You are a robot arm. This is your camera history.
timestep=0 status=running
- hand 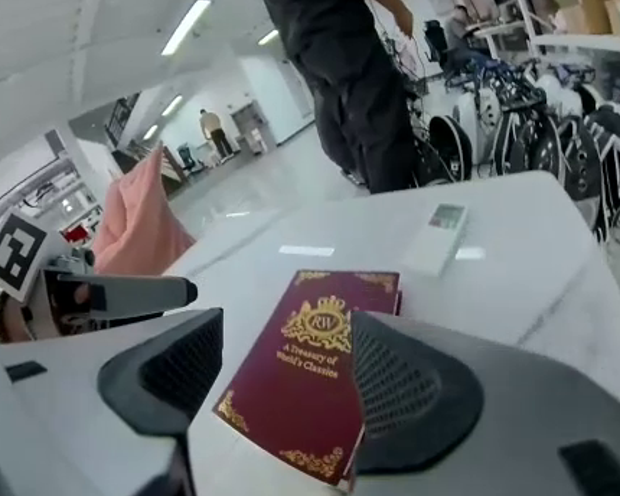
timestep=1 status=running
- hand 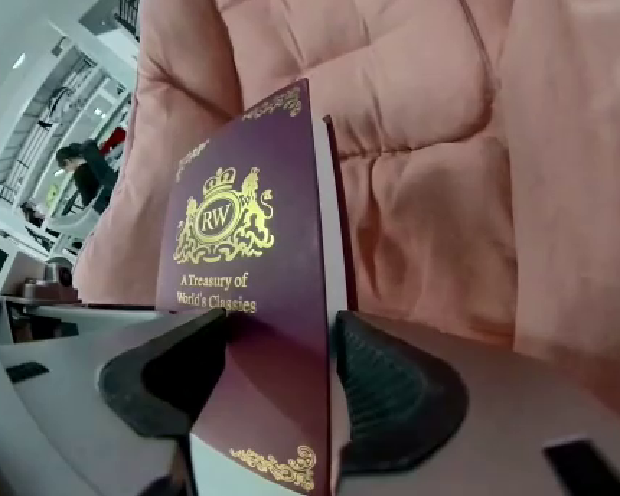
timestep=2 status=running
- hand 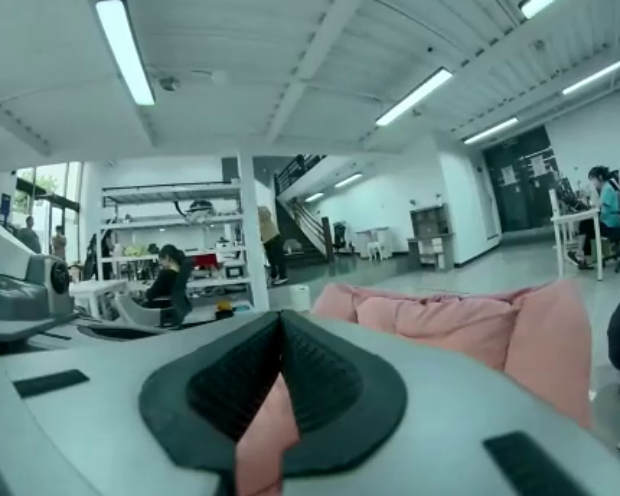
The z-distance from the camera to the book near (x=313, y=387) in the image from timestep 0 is 19.9cm.
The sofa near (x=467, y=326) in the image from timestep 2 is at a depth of 39.6cm.
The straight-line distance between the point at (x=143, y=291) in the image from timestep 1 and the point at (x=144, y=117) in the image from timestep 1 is 27.4cm.
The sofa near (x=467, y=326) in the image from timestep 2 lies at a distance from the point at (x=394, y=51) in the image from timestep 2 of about 274.3cm.
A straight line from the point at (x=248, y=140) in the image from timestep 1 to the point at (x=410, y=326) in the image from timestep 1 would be 11.0cm long.
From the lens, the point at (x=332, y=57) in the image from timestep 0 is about 53.2cm away.
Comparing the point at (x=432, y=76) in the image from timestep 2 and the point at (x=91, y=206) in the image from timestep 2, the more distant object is the point at (x=91, y=206) in the image from timestep 2.
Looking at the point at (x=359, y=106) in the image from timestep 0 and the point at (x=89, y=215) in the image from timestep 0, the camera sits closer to the point at (x=359, y=106) in the image from timestep 0.
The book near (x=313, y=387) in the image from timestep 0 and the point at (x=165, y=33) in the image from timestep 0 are 445.3cm apart.
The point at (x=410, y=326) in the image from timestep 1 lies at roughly 7.7cm from the camera.
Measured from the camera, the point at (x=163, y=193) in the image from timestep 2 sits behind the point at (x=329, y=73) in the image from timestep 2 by 37.0cm.
